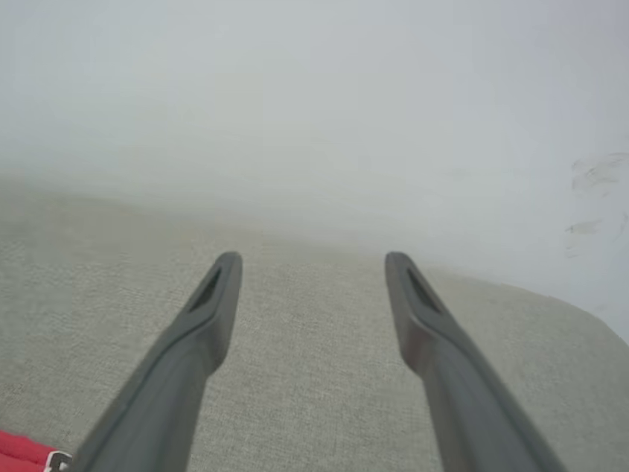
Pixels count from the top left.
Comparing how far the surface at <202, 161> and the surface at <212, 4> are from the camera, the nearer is the surface at <212, 4>.
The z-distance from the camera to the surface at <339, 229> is 25.4 inches.
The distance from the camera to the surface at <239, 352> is 11.5 inches.
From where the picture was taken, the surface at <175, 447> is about 2.4 inches away.
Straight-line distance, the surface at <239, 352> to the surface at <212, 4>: 18.0 inches.
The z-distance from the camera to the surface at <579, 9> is 16.7 inches.
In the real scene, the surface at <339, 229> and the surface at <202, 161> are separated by 10.4 inches, point to point.
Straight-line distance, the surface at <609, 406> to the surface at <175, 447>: 15.6 inches.
